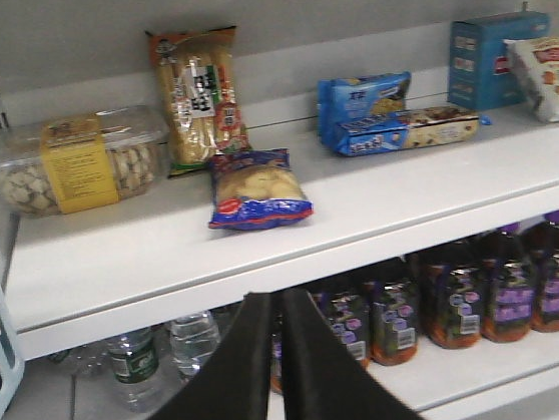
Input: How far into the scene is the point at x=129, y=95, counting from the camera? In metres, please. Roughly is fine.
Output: 0.73 m
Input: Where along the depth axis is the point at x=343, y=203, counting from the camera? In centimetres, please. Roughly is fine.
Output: 58 cm
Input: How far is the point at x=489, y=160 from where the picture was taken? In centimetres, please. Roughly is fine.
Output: 66 cm
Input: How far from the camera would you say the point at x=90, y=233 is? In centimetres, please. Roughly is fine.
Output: 58 cm
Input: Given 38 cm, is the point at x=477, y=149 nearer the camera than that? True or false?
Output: false
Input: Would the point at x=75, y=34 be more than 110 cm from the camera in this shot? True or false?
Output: false
